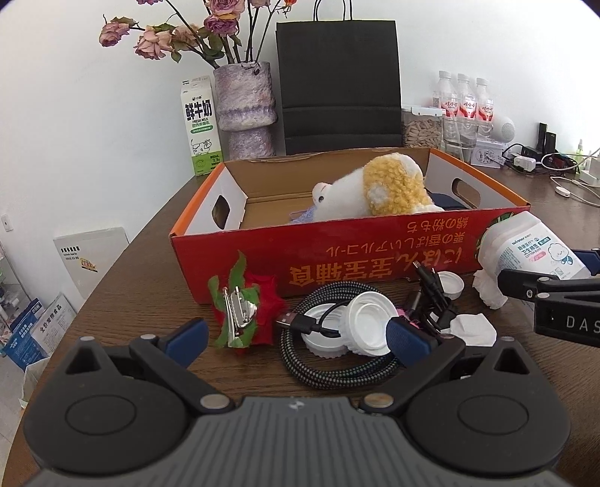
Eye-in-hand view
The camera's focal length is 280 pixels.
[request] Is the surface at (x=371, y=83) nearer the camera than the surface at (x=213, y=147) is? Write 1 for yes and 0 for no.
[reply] 1
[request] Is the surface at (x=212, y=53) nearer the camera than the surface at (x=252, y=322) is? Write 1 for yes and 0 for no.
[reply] 0
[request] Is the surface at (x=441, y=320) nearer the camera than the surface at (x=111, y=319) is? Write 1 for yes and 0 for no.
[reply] 1
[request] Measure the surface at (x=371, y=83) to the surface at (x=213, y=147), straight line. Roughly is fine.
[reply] About 378 millimeters.
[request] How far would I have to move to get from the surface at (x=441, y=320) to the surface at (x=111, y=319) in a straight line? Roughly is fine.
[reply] About 296 millimeters.
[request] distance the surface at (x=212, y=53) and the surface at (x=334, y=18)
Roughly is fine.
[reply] About 297 millimeters.
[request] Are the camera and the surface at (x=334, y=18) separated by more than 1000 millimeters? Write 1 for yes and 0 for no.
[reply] 0
